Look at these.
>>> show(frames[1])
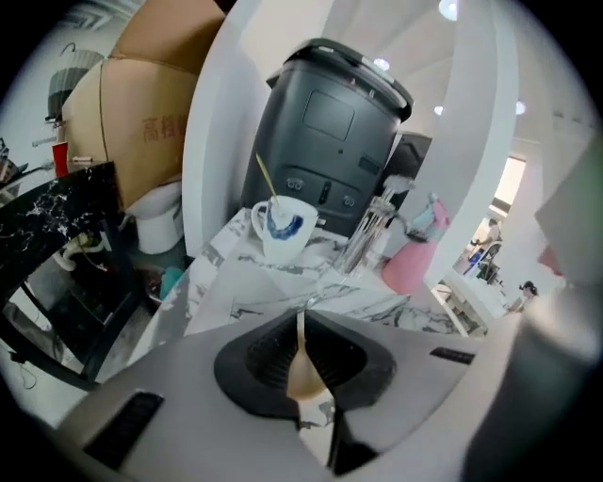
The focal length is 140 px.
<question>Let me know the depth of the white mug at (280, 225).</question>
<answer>Looking through the camera, the white mug at (280, 225) is about 184 millimetres away.</answer>
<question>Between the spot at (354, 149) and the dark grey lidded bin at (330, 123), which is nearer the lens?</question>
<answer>Of the two, the dark grey lidded bin at (330, 123) and the spot at (354, 149), the one nearest the camera is the dark grey lidded bin at (330, 123).</answer>
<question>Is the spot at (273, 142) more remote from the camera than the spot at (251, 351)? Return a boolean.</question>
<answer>true</answer>
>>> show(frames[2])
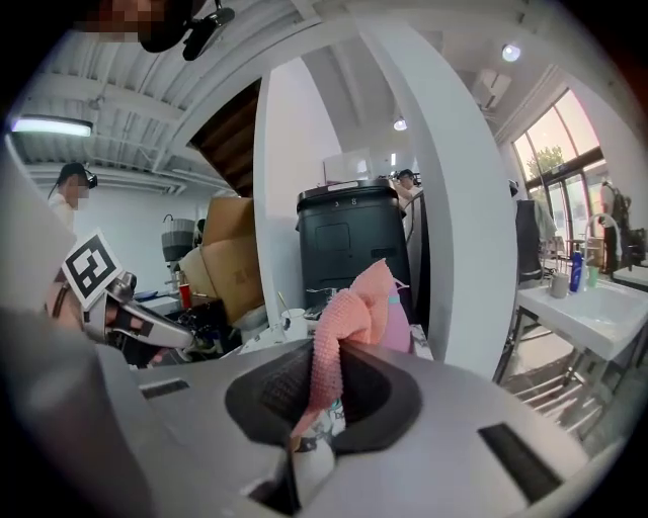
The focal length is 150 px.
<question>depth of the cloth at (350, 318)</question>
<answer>The cloth at (350, 318) appears at a camera distance of 99 millimetres.</answer>
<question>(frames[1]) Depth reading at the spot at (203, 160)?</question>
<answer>The distance between the camera and the spot at (203, 160) comes out to 385 millimetres.</answer>
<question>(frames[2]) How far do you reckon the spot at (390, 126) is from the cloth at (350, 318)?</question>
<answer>The estimated distance from the cloth at (350, 318) to the spot at (390, 126) is 4776 millimetres.</answer>
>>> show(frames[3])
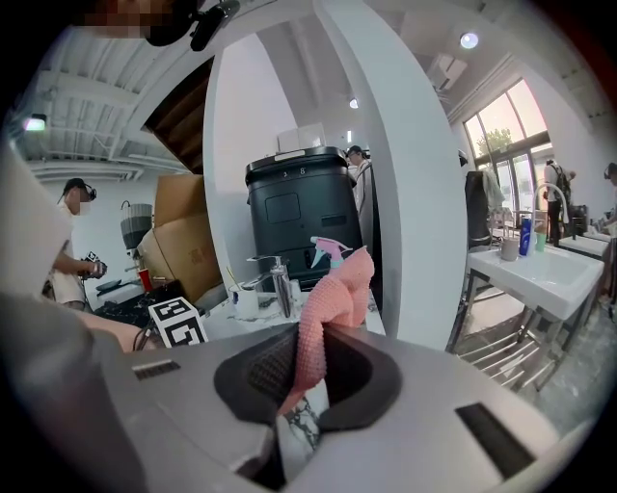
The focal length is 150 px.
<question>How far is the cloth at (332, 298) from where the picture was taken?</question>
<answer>The estimated depth of the cloth at (332, 298) from the camera is 100 millimetres.</answer>
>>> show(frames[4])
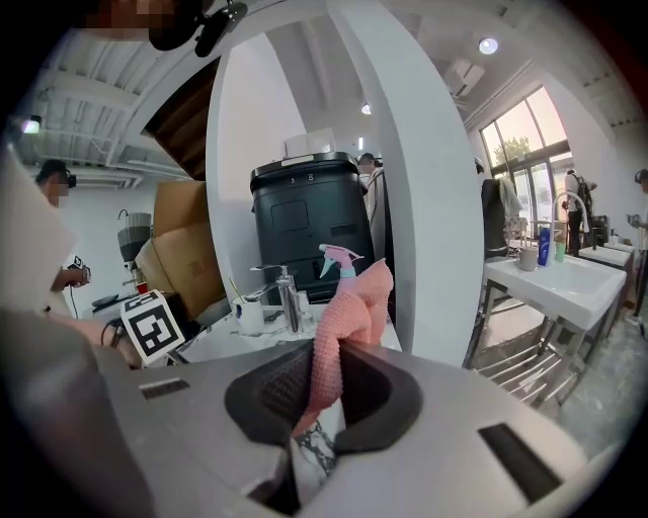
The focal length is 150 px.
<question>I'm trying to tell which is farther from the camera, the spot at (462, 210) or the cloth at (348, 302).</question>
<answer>Measured from the camera, the farther of the spot at (462, 210) and the cloth at (348, 302) is the spot at (462, 210).</answer>
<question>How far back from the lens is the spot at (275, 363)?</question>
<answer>The spot at (275, 363) is at a depth of 67 millimetres.</answer>
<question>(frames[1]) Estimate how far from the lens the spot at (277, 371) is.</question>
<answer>From the lens, the spot at (277, 371) is about 74 millimetres away.</answer>
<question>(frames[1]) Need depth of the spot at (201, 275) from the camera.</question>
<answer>The spot at (201, 275) lies at roughly 118 millimetres from the camera.</answer>
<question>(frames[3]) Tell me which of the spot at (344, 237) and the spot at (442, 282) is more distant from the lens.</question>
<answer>Comparing the spot at (344, 237) with the spot at (442, 282), the object at greater depth is the spot at (344, 237).</answer>
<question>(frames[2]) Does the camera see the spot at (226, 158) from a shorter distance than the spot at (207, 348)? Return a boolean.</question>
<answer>false</answer>
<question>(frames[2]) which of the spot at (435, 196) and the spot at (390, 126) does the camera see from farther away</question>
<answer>Depth comparison of the spot at (435, 196) and the spot at (390, 126): the farther is the spot at (390, 126).</answer>
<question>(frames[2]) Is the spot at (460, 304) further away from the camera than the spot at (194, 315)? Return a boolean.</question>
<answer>false</answer>
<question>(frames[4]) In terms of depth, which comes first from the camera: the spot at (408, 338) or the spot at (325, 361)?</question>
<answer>Looking at the spot at (408, 338) and the spot at (325, 361), what sits nearer the lens is the spot at (325, 361).</answer>
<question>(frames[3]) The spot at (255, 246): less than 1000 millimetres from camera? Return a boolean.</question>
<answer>true</answer>
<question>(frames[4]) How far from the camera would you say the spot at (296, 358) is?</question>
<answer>The spot at (296, 358) is at a depth of 78 millimetres.</answer>
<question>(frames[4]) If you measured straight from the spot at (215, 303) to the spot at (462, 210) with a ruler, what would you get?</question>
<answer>The segment joining the spot at (215, 303) and the spot at (462, 210) has a length of 1195 millimetres.</answer>
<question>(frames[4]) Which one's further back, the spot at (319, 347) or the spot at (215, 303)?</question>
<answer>For the spot at (319, 347) versus the spot at (215, 303), the deeper object is the spot at (215, 303).</answer>
